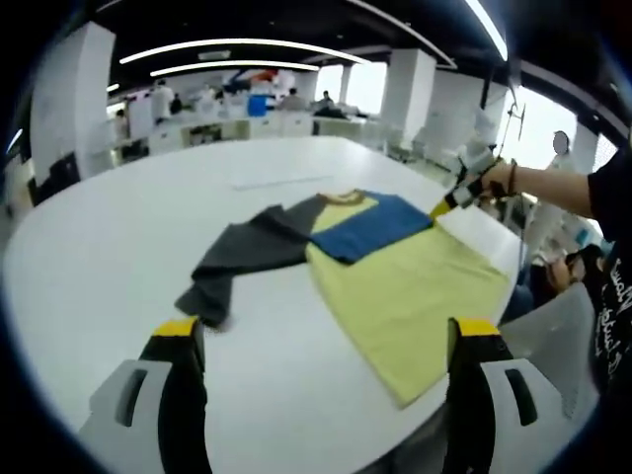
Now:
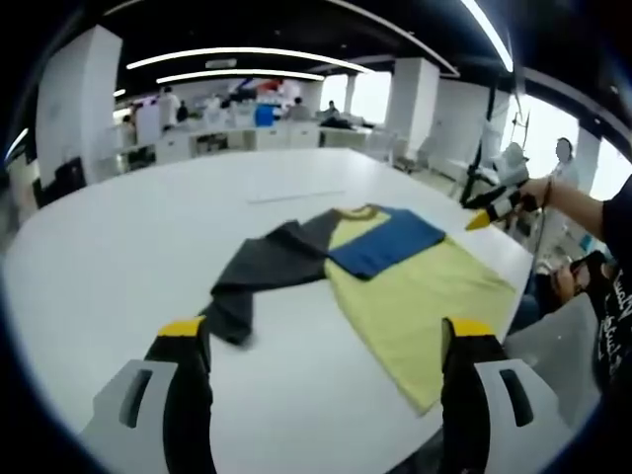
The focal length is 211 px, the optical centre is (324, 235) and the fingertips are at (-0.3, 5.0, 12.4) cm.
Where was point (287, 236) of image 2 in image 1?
[271, 221]
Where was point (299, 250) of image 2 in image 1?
[282, 234]
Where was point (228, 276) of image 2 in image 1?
[209, 259]
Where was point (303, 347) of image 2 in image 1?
[280, 331]
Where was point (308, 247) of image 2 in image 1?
[291, 231]
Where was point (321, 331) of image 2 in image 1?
[299, 315]
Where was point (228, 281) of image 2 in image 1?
[209, 265]
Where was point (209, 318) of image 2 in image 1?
[189, 301]
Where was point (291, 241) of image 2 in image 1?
[274, 225]
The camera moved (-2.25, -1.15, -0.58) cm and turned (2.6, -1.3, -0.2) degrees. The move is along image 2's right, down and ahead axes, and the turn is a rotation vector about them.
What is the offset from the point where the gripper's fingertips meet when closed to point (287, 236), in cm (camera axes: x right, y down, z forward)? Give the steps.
In image 1: (271, 221)
Lens distortion: too large to triangulate
Depth ≈ 37.5 cm
Right of the camera = (x − centre x) × depth ÷ focal length = (287 − 324) × 37.5 ÷ 211 = -6.6 cm
Down from the camera = (y − centre y) × depth ÷ focal length = (236 − 235) × 37.5 ÷ 211 = 0.2 cm
Offset = (right, down, depth) − fingertips = (-6.6, 0.2, 37.5) − (-0.3, 5.0, 12.4) = (-6.3, -4.8, 25.1) cm
Between the fingers? no
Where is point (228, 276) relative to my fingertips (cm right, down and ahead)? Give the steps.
In image 1: (209, 259)
Lens distortion: too large to triangulate
Depth ≈ 29.5 cm
Right of the camera ≈ -14.6 cm
Down from the camera ≈ 6.3 cm
Offset = (right, down, depth) − fingertips = (-14.6, 6.3, 29.5) − (-0.3, 5.0, 12.4) = (-14.3, 1.3, 17.1) cm
Between the fingers? no
